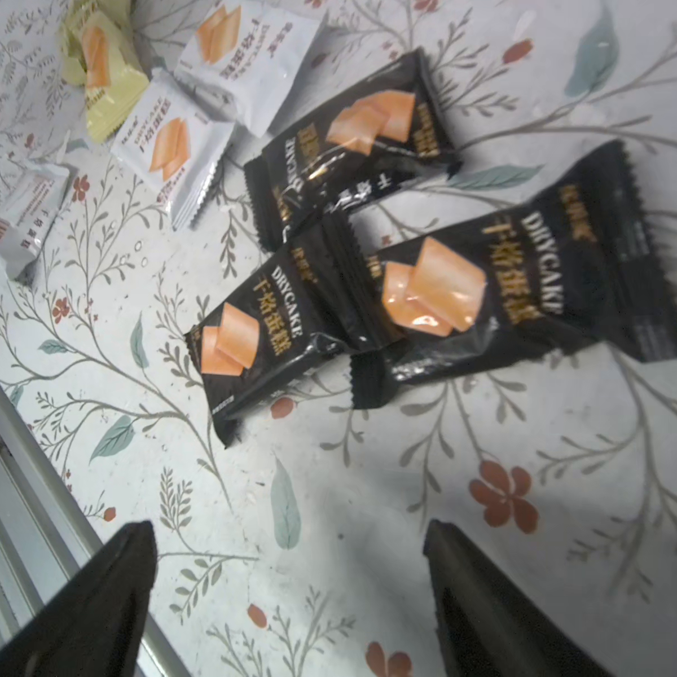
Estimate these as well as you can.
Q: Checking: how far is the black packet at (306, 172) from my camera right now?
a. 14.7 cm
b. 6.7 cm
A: a.
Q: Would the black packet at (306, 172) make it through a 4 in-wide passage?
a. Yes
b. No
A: a.
